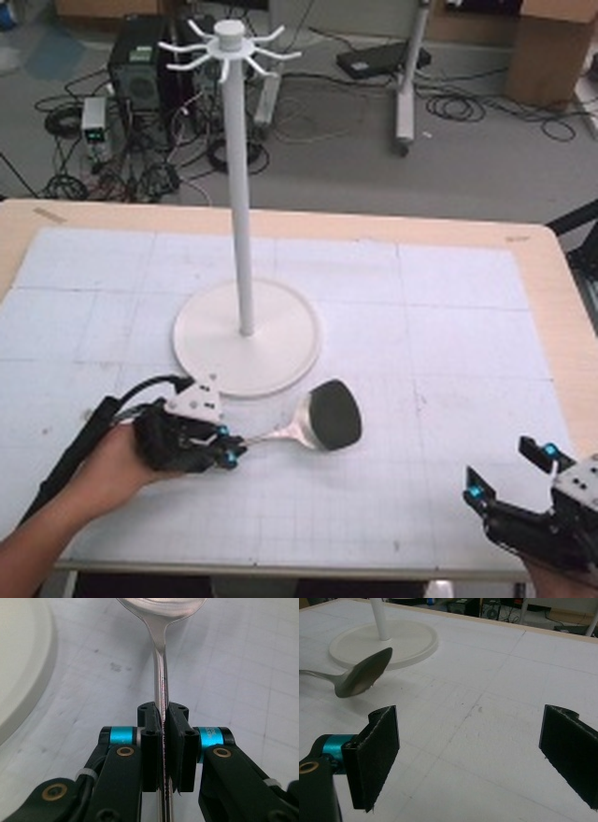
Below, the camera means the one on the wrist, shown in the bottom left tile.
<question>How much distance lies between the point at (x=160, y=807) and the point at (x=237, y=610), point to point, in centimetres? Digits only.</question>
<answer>18.1</answer>
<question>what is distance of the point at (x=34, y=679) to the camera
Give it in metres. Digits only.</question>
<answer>0.128</answer>
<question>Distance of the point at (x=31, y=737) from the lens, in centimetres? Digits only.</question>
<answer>12.4</answer>
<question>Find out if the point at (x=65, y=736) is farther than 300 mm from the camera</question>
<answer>No.</answer>
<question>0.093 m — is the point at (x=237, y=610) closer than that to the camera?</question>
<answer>No.</answer>
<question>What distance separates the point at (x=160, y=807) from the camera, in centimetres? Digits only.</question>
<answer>8.7</answer>
